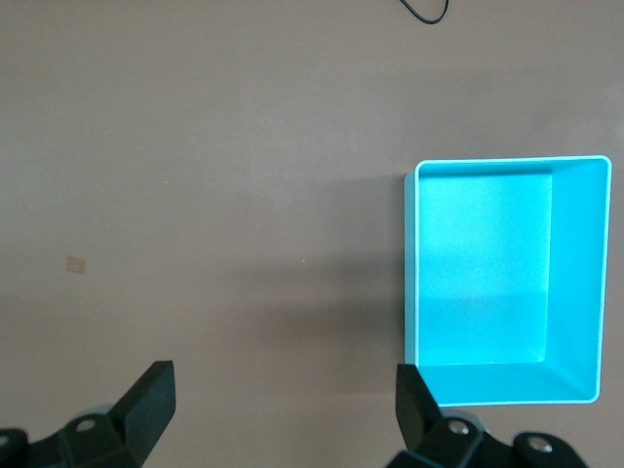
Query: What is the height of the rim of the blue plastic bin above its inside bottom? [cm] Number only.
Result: 10.1
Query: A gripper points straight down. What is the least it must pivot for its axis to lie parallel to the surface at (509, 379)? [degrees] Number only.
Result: 2
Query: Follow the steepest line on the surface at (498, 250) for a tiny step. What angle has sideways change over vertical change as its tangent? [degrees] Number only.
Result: 90
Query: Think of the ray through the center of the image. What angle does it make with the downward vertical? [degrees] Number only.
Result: 6
